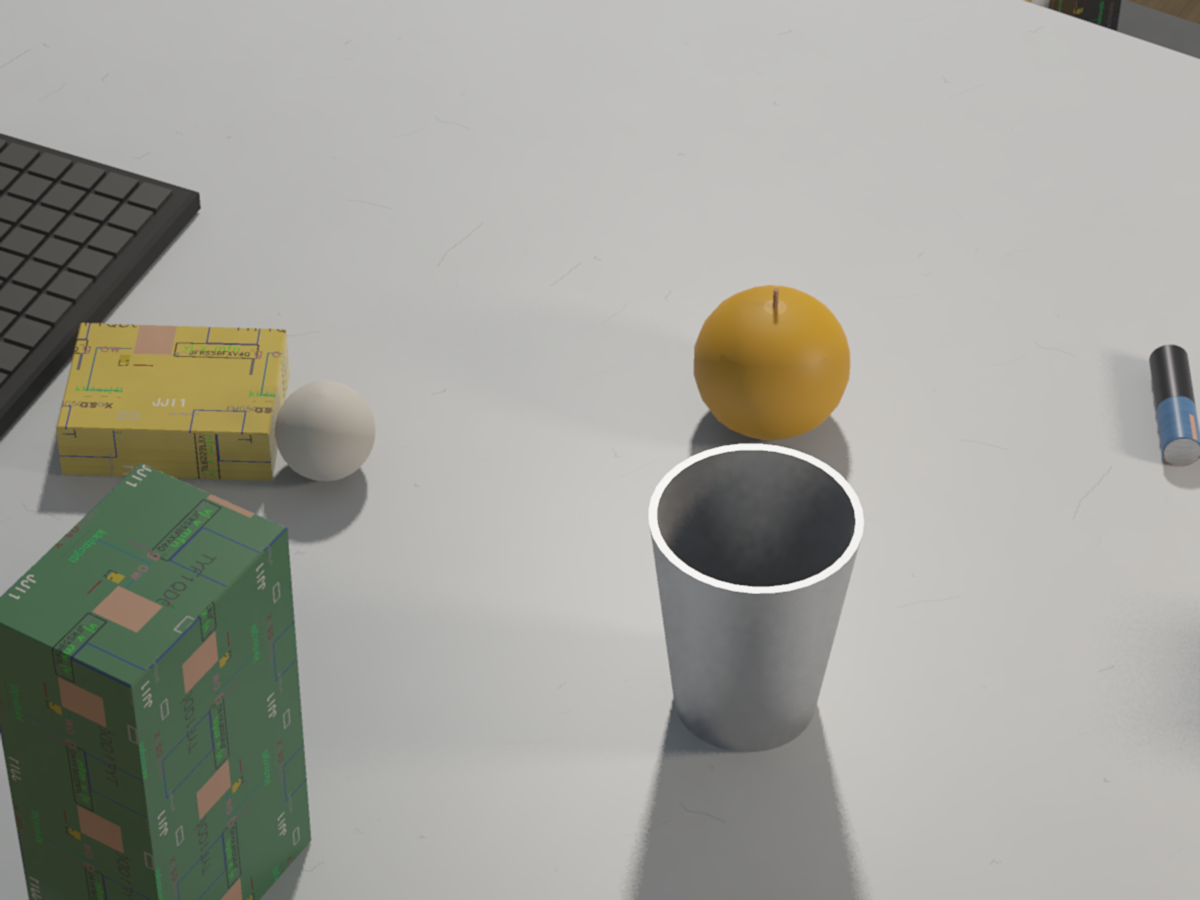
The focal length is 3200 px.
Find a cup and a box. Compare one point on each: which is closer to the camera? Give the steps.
Cup: pixel (744, 634), depth ≈ 126.8 cm
Box: pixel (173, 401), depth ≈ 144.1 cm
Compare the depths: 126.8 < 144.1
Answer: cup
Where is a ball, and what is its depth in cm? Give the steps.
Location: (325, 430)
Opposite edges: (275, 431), (375, 431)
Size in the image = 375 - 275 = 100 px
Actual size ≈ 4.4 cm
Distance = focal length * actual size / size in the image = 3200 * 4.4 / 100 = 140.8 cm
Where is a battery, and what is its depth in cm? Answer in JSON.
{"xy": [1175, 405], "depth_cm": 146.4}
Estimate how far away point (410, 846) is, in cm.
128.9
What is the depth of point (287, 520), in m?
1.43
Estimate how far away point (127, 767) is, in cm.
114.4
